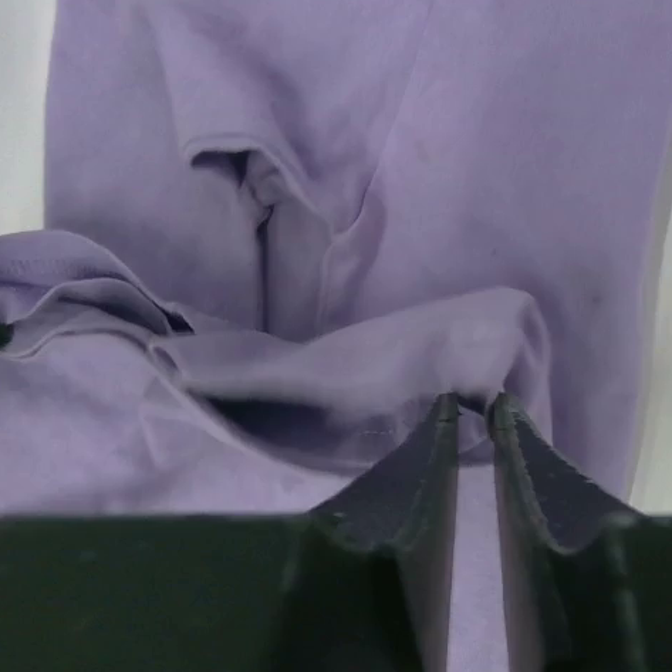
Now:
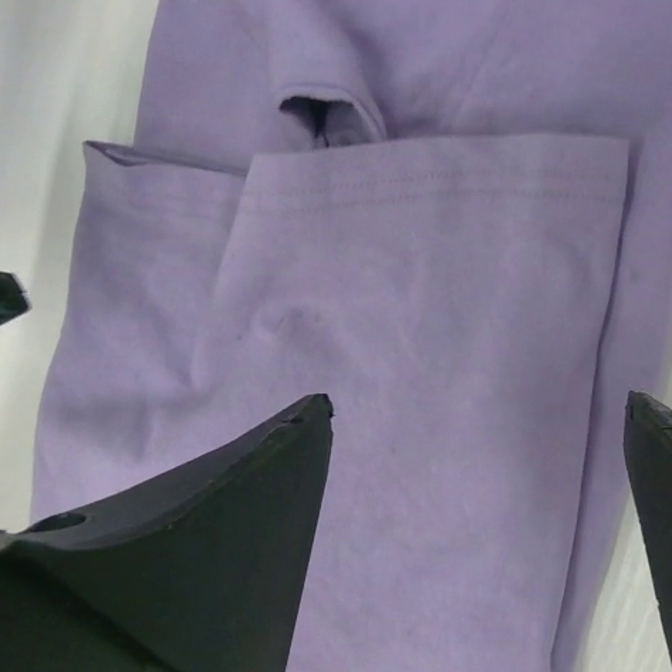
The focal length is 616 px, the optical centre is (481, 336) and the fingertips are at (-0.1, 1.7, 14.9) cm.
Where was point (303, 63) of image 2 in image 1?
[207, 113]
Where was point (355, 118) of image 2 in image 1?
[276, 163]
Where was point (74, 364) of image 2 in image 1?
[7, 471]
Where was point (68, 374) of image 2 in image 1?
[4, 481]
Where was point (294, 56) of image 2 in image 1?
[198, 107]
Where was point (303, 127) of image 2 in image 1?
[223, 177]
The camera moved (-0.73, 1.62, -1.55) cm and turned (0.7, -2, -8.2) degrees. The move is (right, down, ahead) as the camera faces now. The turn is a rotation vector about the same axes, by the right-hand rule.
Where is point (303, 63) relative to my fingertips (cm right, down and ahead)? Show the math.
Same point in image 1: (207, 113)
Lens distortion: small
Corrected for the turn = (207, 113) rotated by (-0.7, 2, 8.2) degrees = (267, 90)
Shift in x = 267 − 303 = -36 px
Pixels from centre = 267 − 481 = -214 px
Depth = (focal length × move right − pixels from centre × move ahead) / shift = (616 × (-0.73) − (-214) × (-1.55)) / (-36) = (-449.68 − 331.7) / (-36) = -781.38 / (-36) = 21.7 cm
Right of the camera = (x − centre x) × depth / focal length = (303 − 481) × 21.7 / 616 = -6.3 cm
Down from the camera = (y − centre y) × depth / focal length = (63 − 336) × 21.7 / 616 = -9.6 cm
From the fingertips = (right, down, depth) − fingertips = (-6.3, -9.6, 21.7) − (-0.1, 1.7, 14.9) = (-6.2, -11.3, 6.8) cm
If I closed now, would that point be between the fingertips? no
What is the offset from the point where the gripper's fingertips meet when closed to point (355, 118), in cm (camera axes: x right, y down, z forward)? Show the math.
Same point in image 1: (276, 163)
Lens distortion: small
Corrected for the turn = (276, 163) rotated by (-0.7, 2, 8.2) degrees = (326, 147)
Shift in x = 326 − 355 = -29 px
Pixels from centre = 326 − 481 = -155 px
Depth = (focal length × move right − pixels from centre × move ahead) / shift = (616 × (-0.73) − (-155) × (-1.55)) / (-29) = (-449.68 − 240.25) / (-29) = -689.93 / (-29) = 23.8 cm
Right of the camera = (x − centre x) × depth / focal length = (355 − 481) × 23.8 / 616 = -4.9 cm
Down from the camera = (y − centre y) × depth / focal length = (118 − 336) × 23.8 / 616 = -8.4 cm
From the fingertips = (right, down, depth) − fingertips = (-4.9, -8.4, 23.8) − (-0.1, 1.7, 14.9) = (-4.8, -10.1, 8.9) cm
If I closed now, would that point be between the fingertips? no
